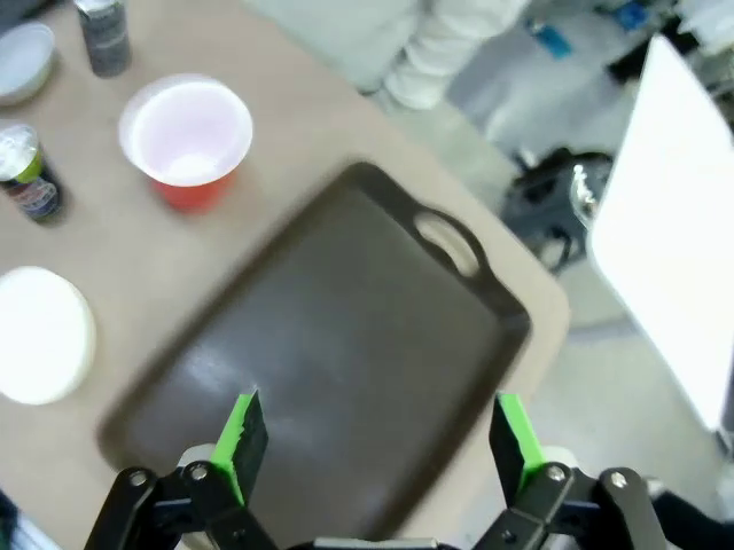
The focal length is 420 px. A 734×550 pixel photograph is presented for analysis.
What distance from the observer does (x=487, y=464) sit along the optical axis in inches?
16.86

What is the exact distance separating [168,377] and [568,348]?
5.898ft

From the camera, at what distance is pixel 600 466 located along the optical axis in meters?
1.689

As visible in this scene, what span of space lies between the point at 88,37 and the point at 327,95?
288 millimetres

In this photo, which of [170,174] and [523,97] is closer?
[170,174]

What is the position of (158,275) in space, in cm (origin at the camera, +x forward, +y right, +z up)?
(35.4, -19.7, 0.8)

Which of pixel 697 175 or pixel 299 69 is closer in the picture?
pixel 299 69

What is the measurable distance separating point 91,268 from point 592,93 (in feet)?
9.201

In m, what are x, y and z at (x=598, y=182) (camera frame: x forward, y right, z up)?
(1.324, 0.834, 0.371)

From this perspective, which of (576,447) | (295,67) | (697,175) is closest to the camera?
(295,67)

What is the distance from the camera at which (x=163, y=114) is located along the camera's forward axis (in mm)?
298

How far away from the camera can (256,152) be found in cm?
41.2

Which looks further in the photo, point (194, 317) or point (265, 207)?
point (265, 207)

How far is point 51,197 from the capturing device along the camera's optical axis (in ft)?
0.934

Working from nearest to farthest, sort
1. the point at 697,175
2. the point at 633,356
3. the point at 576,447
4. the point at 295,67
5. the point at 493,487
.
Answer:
the point at 295,67 < the point at 697,175 < the point at 493,487 < the point at 576,447 < the point at 633,356

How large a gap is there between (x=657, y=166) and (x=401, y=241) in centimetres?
63.7

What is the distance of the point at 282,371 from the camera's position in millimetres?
372

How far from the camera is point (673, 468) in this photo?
1.886m

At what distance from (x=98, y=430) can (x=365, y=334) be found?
0.276 metres

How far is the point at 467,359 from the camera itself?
17.34 inches

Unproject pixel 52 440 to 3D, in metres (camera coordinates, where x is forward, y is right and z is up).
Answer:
(0.284, -0.294, -0.145)

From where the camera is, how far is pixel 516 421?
117 millimetres

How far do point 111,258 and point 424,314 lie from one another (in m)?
0.321
